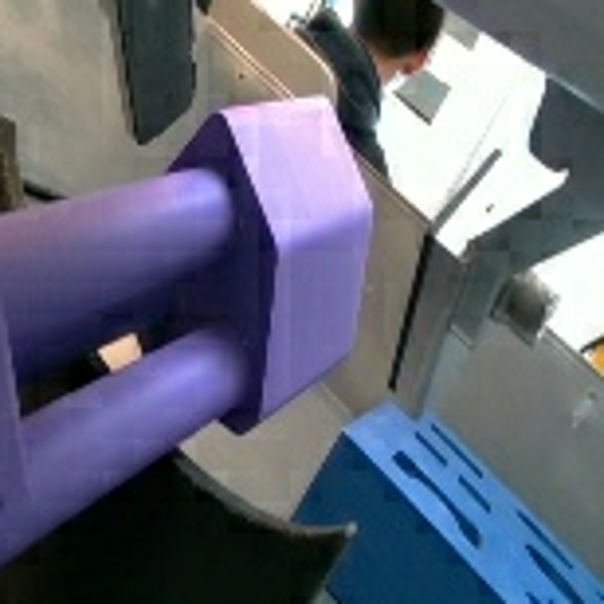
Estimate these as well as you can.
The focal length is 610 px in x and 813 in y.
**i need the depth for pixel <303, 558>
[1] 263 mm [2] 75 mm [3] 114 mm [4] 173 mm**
3

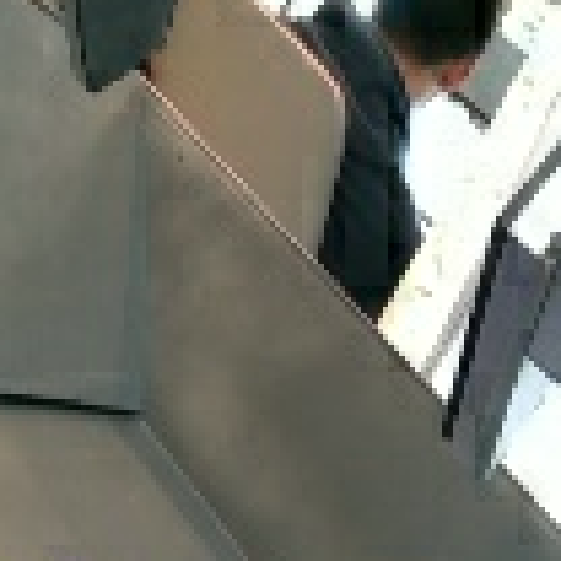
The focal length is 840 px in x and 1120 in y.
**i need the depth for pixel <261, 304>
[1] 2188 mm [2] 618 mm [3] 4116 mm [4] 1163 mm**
2

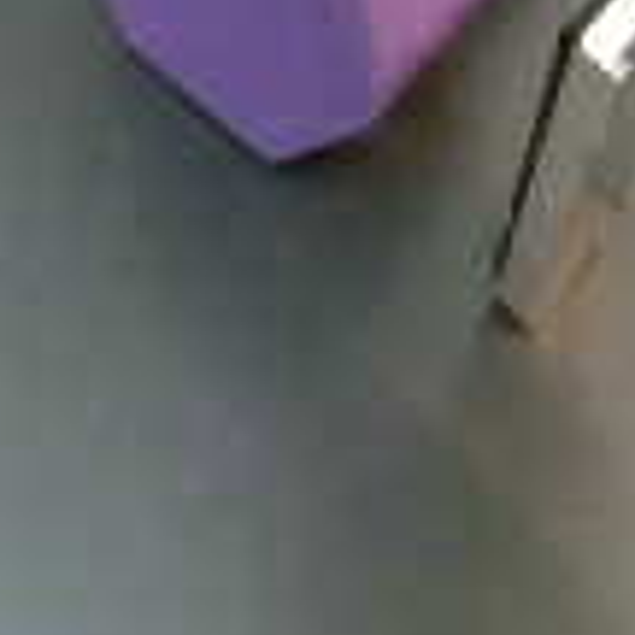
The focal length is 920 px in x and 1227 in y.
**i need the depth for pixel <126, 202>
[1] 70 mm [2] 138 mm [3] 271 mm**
2

